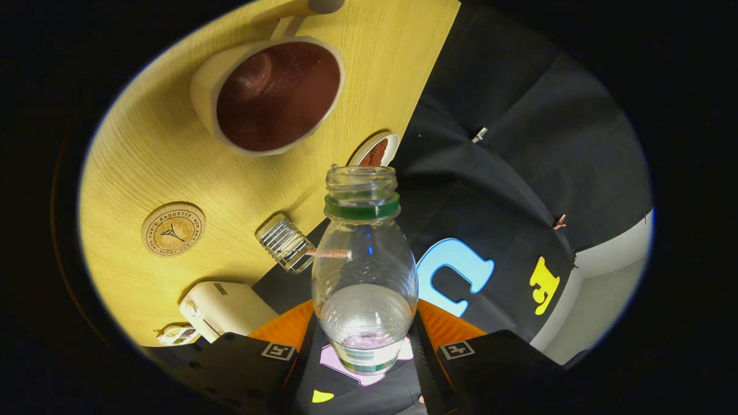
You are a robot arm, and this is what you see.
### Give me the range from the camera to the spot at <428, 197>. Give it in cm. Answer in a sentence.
The spot at <428, 197> sits about 72.5 cm away.

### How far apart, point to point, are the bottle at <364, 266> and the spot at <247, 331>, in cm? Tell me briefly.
About 29.5 cm.

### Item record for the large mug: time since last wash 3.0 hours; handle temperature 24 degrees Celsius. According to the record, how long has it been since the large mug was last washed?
3.0 hours

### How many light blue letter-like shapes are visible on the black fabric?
One

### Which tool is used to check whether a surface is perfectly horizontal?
A spirit level

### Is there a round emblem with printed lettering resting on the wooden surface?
Yes, a round tan disc with dark lettering lies on the wooden surface.

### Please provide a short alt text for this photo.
A gripper holds a clear container above a scene with a wooden surface and black fabric.

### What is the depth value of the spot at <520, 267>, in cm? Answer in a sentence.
I'd say 66.1 cm.

